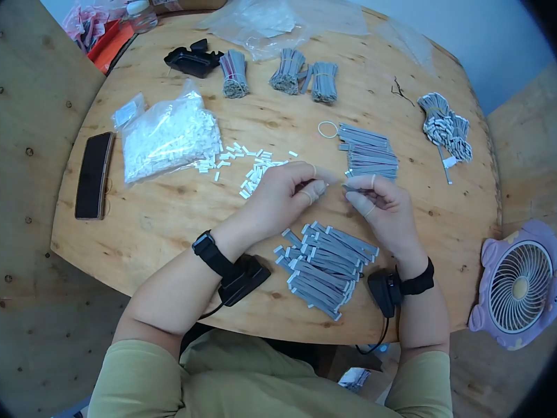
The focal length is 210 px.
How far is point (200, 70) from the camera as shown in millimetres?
323

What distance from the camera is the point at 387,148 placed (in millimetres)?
314

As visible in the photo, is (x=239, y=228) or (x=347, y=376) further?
(x=347, y=376)

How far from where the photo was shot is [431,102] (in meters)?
0.324

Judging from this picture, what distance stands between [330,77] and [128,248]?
1.431 ft

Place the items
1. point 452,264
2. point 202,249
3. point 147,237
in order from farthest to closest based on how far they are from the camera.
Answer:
point 452,264 > point 147,237 > point 202,249

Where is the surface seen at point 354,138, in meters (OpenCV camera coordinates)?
(0.123, -0.111, 0.315)

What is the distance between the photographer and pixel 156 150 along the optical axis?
0.262 m

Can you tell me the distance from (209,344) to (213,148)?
33.7 centimetres

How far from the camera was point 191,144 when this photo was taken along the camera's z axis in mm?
267

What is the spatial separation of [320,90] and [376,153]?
0.134 metres

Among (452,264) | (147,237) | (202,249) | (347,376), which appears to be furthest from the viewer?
(347,376)

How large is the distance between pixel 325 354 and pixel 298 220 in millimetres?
448

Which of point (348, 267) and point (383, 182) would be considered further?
point (348, 267)

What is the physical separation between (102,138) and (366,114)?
487mm

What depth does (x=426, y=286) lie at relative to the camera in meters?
0.218

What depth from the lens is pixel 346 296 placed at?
0.276 m

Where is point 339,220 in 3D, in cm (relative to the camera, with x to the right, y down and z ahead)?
(8.9, 1.7, 30.4)

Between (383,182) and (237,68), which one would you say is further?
(237,68)

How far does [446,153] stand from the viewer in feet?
1.139

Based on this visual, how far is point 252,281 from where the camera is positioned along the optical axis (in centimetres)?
25.4

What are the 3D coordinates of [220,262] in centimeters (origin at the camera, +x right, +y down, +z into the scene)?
(-6.3, 5.9, 22.5)

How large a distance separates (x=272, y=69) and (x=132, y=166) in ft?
0.988
